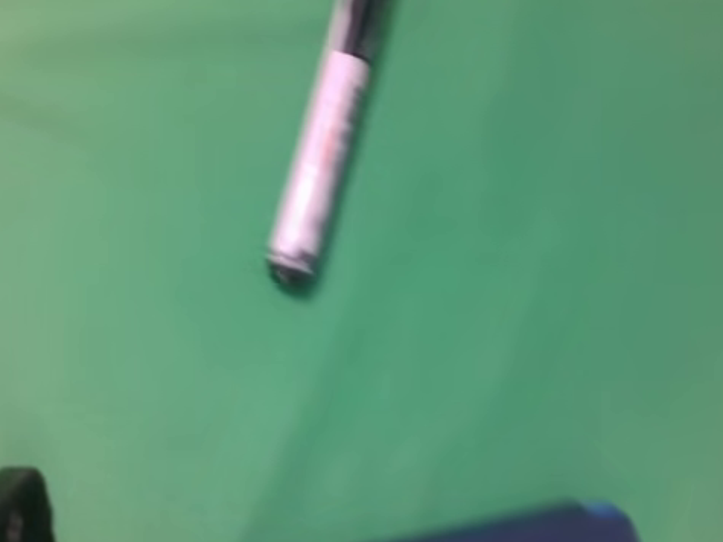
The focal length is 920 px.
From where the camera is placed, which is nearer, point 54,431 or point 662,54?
point 54,431

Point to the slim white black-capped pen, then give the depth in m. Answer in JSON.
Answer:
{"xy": [326, 145], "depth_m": 0.315}

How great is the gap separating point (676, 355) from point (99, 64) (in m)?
0.224

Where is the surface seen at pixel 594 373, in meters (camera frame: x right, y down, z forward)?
(0.081, 0.036, 0.322)

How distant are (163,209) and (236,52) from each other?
0.061 metres

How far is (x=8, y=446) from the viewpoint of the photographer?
30.5 cm

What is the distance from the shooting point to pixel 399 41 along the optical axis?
329 mm

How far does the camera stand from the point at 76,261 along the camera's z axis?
1.028 ft

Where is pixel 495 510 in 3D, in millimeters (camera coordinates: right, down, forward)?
(45, 81, 313)

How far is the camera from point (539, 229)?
326mm

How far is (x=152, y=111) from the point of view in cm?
32.0

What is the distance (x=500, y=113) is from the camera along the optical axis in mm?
329

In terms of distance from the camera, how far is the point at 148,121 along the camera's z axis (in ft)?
1.049

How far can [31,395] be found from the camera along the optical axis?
0.308m

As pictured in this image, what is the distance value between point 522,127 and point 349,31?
0.070 m

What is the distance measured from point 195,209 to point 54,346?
6.4 centimetres
